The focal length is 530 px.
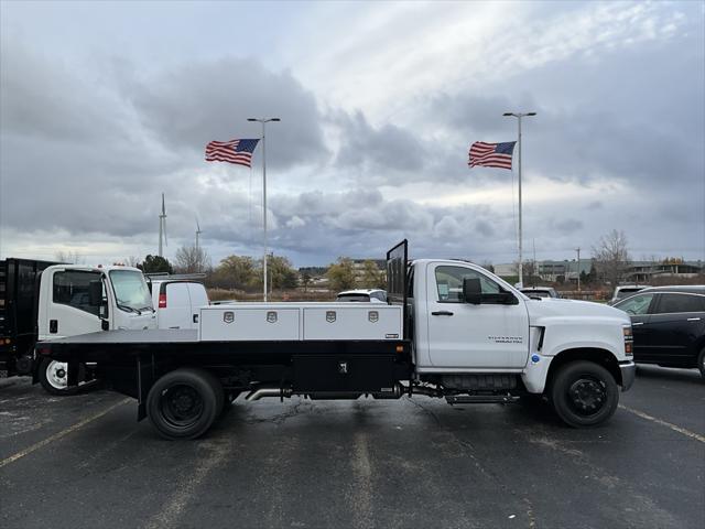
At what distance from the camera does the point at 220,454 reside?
5812mm

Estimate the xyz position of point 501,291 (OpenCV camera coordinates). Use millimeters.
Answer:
(1902, 344, 6762)

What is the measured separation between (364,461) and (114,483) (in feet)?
7.96

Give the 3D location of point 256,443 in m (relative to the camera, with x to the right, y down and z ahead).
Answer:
(-1.13, 2.09, 6.20)

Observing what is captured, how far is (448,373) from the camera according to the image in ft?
21.7

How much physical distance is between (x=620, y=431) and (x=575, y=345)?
3.96 feet

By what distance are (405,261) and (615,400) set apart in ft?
10.2

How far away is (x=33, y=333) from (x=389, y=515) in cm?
780

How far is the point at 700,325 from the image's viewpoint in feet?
32.2

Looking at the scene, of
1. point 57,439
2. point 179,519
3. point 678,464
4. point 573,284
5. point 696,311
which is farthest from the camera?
point 573,284

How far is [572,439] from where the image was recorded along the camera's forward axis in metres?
6.28

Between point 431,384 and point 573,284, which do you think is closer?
point 431,384

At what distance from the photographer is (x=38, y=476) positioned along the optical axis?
16.9 ft

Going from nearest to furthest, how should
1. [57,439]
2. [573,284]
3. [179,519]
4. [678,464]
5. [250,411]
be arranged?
[179,519]
[678,464]
[57,439]
[250,411]
[573,284]

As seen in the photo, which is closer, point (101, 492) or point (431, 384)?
point (101, 492)

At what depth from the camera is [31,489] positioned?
15.8 feet

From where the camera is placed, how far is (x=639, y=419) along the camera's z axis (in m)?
7.17

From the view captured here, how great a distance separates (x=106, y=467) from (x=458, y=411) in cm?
467

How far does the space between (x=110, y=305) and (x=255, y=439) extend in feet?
14.3

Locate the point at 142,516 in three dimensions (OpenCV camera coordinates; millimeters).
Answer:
(-1679, 2014, 4246)

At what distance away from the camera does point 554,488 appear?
4.76m

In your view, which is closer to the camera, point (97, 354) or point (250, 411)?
point (97, 354)

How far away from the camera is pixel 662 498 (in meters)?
4.52
